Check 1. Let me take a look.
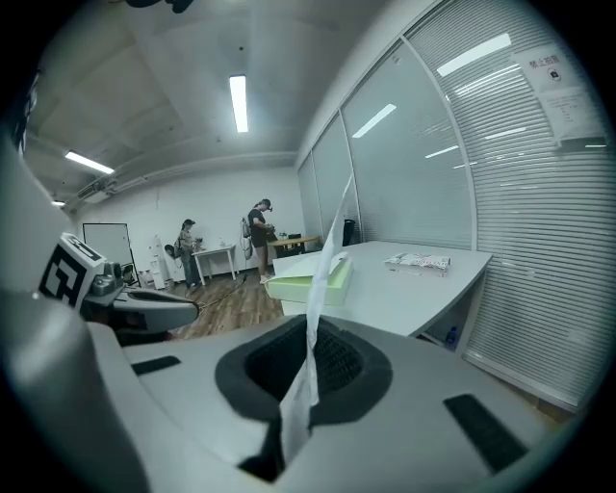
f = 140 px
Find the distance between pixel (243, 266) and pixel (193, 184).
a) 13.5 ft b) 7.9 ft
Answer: b
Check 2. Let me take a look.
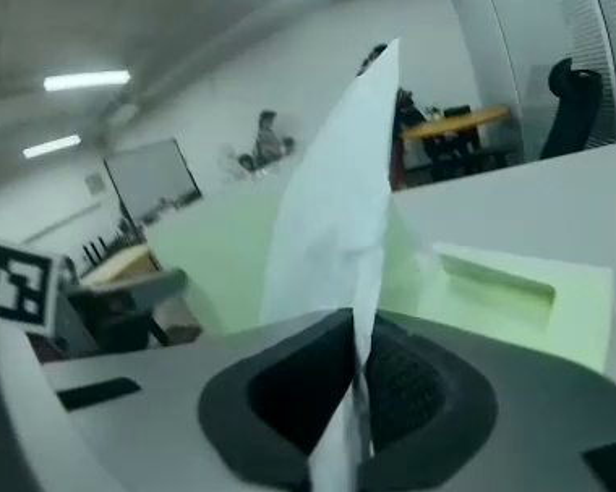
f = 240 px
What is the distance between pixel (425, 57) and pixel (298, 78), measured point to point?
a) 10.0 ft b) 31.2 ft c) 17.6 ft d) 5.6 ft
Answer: d
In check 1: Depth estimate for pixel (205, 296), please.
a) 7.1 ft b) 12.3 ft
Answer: a
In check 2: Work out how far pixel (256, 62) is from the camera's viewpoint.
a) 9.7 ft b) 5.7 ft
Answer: a
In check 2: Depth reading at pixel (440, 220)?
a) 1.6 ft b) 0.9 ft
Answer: a
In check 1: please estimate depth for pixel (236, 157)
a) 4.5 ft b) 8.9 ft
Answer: b
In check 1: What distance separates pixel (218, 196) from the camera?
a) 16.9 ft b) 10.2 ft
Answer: b
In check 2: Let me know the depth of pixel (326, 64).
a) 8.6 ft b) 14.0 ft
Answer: a
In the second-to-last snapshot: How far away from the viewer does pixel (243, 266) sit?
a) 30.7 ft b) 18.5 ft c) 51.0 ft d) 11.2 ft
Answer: d
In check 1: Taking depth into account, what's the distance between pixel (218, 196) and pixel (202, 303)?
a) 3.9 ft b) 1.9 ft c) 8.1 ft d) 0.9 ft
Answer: c
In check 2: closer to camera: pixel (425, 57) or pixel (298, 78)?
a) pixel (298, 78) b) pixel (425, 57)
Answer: b
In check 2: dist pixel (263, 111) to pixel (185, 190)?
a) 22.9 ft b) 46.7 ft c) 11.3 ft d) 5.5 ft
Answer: d
